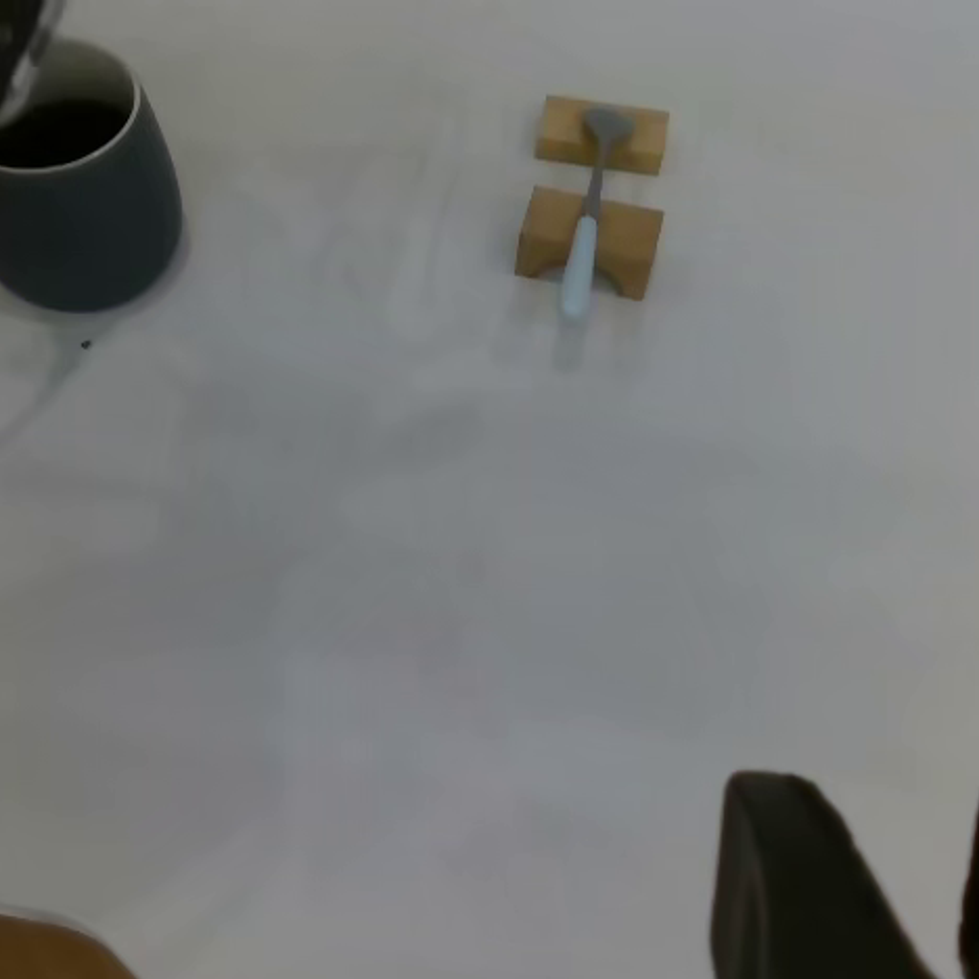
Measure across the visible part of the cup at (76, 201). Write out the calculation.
Real size ≈ 10.5 cm
Endpoints: (10, 291), (150, 102)
Size in the image = √((150 - 10)² + (291 - 102)²) = 235 px
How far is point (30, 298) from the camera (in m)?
0.568
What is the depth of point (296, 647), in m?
0.490
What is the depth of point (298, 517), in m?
0.518
